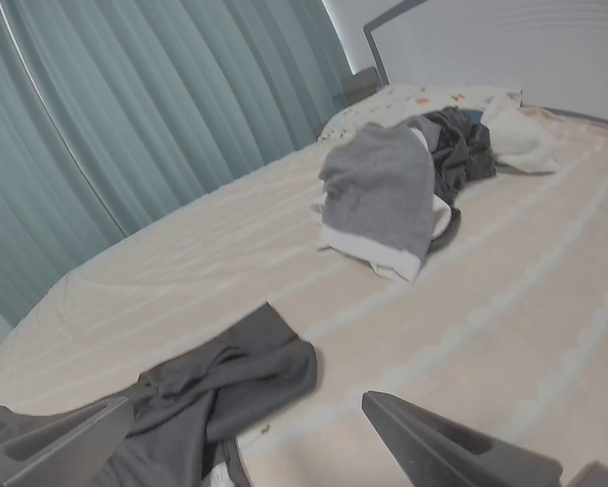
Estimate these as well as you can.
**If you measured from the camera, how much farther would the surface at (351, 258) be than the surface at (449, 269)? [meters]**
Roughly 0.065m farther from the camera.

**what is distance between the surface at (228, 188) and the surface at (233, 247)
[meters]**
They're about 0.598m apart.

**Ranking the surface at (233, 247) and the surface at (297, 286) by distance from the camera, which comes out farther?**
The surface at (233, 247) is the farther one.

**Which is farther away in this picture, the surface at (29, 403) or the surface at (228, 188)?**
It's the surface at (228, 188).

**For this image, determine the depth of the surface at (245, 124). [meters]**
Maybe 1.351m.

